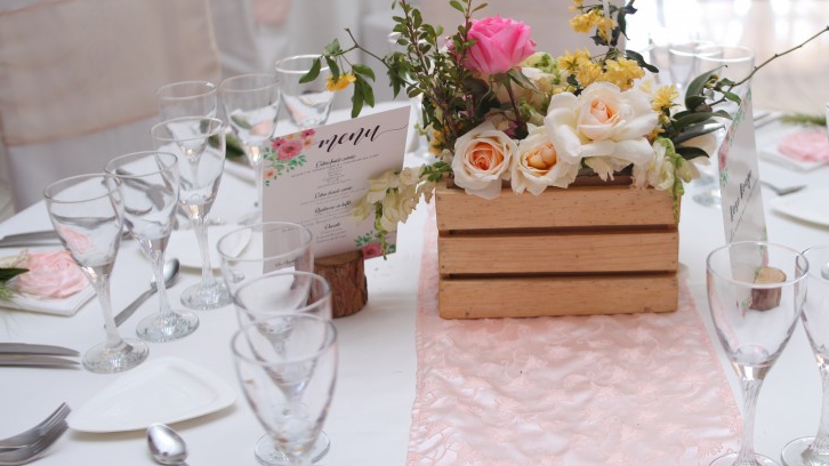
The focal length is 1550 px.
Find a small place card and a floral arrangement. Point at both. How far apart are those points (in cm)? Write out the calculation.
Small place card: at (741, 177), depth ≈ 142.9 cm
Floral arrangement: at (532, 102), depth ≈ 145.3 cm
Difference across the image ≈ 20.6 cm
Depth difference = 145.3 - 142.9 = 2.4 cm
Total distance = √(difference across the image² + depth difference²) = √(20.6² + 2.4²) = 20.7 cm
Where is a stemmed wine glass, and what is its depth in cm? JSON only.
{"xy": [751, 347], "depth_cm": 118.0}
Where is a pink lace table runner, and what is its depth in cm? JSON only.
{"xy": [564, 439], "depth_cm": 128.1}
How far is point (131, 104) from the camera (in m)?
2.154
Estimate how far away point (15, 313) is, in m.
1.481
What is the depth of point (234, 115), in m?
1.594
